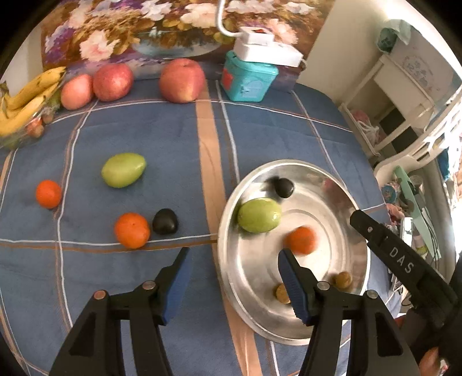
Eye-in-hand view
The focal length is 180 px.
If the robot finishes with the dark plum and moves on to the dark fruit @ (165, 221), is its sideways motion in the image to the left or right?
a) right b) left
Answer: b
Suppose the dark fruit @ (165, 221) was accidentally set down in the dark plum's spot. To return it, should it go right or left in this view?
a) right b) left
Answer: b
